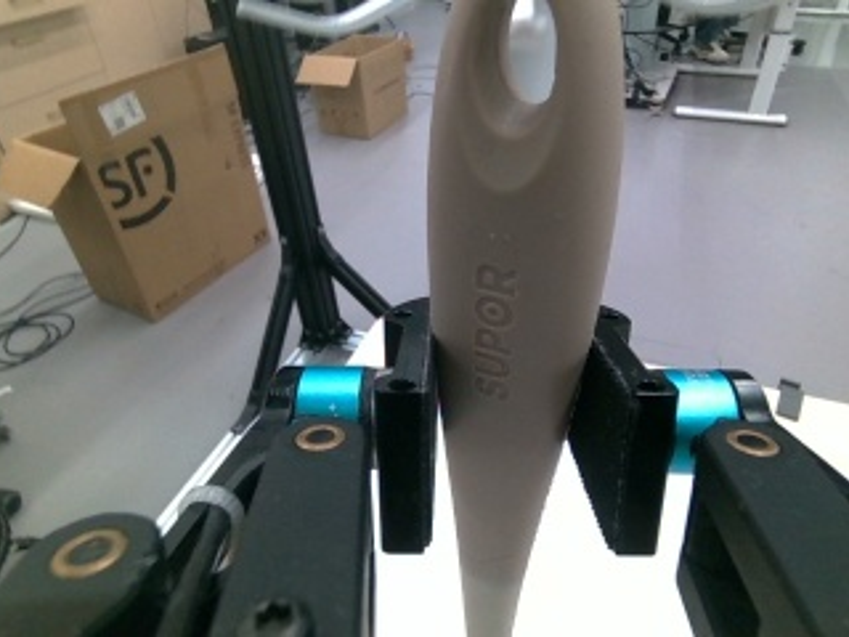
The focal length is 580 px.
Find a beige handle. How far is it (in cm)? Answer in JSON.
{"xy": [526, 157], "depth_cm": 7.3}
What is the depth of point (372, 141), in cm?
268.5
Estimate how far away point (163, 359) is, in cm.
158.6
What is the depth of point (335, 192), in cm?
230.3
